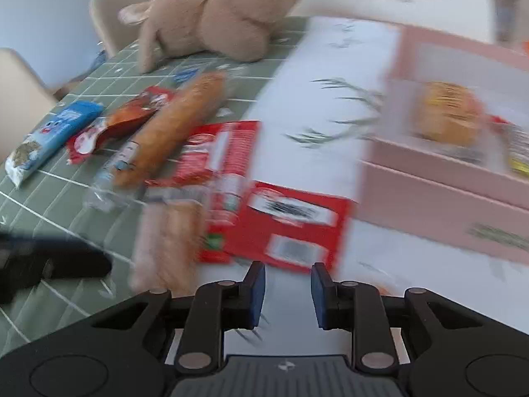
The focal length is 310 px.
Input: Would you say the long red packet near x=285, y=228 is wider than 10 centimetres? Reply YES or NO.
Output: NO
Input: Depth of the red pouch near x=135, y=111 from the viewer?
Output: 28.4 centimetres
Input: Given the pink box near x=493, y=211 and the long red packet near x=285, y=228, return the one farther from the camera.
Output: the long red packet
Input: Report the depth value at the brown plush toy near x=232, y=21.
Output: 33.3 centimetres
